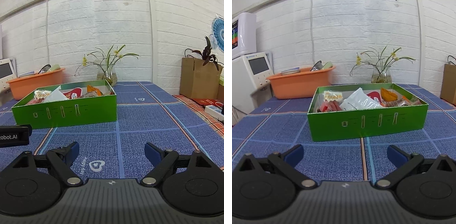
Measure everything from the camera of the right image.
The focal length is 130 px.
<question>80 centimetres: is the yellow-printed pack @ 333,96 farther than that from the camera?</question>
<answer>no</answer>
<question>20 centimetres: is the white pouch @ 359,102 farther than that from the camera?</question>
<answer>yes</answer>
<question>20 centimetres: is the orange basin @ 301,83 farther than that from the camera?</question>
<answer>yes</answer>
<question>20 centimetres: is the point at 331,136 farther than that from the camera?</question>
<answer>yes</answer>
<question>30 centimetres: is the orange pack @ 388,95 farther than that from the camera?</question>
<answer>yes</answer>
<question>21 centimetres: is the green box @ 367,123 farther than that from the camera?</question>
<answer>yes</answer>
